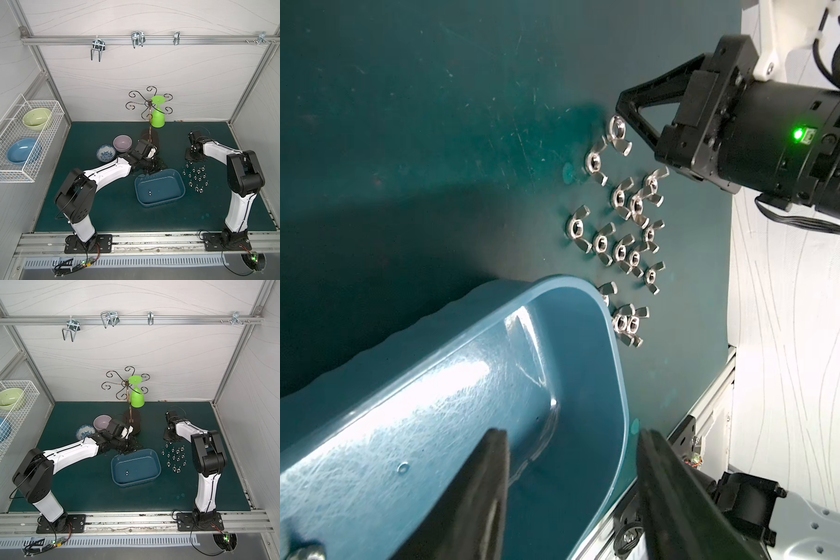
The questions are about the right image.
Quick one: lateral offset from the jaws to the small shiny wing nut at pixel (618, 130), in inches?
right by 1.5 inches

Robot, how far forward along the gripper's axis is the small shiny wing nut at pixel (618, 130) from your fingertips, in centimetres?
23.5 centimetres

